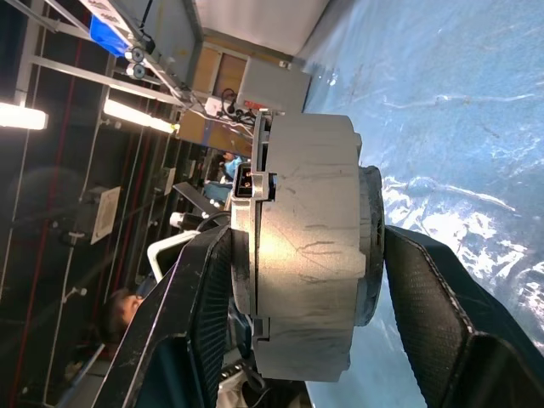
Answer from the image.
Compare the depth of the point at <438, 232> and the spot at <245, 256>. Which is farther?
The point at <438, 232>.

Work out how far the point at <428, 54> is from the camera's viewpoint. Measure in mm.
Approximately 292 mm.

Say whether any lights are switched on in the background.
Yes, bright lights are glowing on the left side.

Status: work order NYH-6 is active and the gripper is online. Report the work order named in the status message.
Work order NYH-6

Estimate the extra distance from the camera to the point at <535, 182> compared with the point at <338, 201>. Measure in mm.
Approximately 66 mm.

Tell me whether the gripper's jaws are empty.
No, they hold something.

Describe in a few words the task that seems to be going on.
Gripping a metal part

